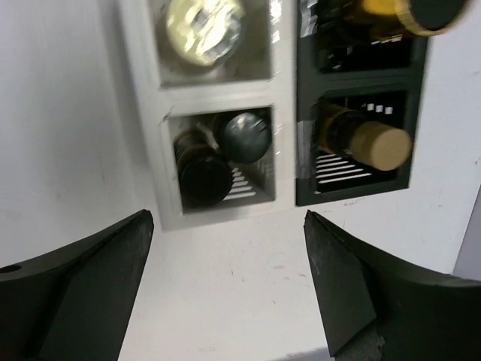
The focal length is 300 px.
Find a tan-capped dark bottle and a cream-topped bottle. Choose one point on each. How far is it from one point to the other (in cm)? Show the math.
Tan-capped dark bottle: at (379, 146), depth ≈ 18.2 cm
Cream-topped bottle: at (200, 26), depth ≈ 17.5 cm
Difference in the image plane ≈ 13.2 cm
Depth difference = 18.2 - 17.5 = 0.7 cm
Distance = √(difference in the image plane² + depth difference²) = √(13.2² + 0.7²) = 13.2 cm
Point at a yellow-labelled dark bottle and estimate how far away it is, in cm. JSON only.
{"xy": [391, 15], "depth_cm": 14.5}
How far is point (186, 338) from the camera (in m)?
0.435
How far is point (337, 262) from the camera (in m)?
0.102
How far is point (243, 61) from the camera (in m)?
0.224
